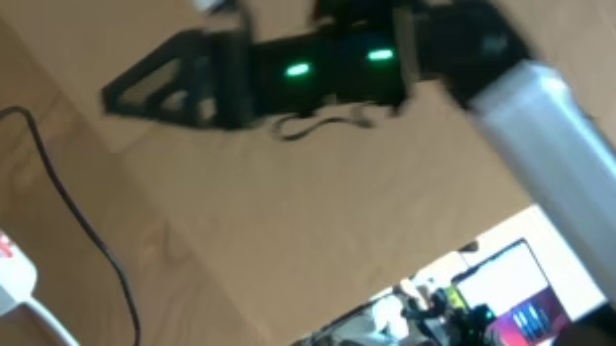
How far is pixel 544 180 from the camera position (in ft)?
1.450

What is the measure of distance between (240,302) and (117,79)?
647mm

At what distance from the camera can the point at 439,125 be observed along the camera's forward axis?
941 mm

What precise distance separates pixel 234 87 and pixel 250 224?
562mm

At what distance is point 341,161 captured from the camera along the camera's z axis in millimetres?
957

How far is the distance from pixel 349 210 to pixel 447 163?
6.13 inches

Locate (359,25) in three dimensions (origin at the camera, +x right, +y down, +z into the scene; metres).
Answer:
(0.034, -0.103, 0.466)

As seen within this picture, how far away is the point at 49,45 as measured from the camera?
2.887 feet

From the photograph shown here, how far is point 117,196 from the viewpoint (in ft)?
2.856

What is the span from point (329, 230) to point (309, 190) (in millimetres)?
72

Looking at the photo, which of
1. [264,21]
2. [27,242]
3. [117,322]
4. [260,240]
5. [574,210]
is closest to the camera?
[574,210]

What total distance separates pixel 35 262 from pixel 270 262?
451 mm

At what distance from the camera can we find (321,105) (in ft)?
1.549

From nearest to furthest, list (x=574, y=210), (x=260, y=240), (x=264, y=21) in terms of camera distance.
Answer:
(x=574, y=210), (x=264, y=21), (x=260, y=240)

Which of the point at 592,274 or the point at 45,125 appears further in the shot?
the point at 45,125

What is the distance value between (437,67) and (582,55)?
1.818 ft

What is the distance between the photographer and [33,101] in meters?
0.804

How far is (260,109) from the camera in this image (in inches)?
18.49

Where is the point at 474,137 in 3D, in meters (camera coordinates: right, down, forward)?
(0.231, -0.049, 0.950)

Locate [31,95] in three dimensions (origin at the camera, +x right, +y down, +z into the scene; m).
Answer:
(-0.353, -0.099, 0.806)

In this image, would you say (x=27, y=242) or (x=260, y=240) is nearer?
(x=27, y=242)

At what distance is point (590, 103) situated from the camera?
36.63 inches

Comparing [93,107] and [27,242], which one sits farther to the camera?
[93,107]
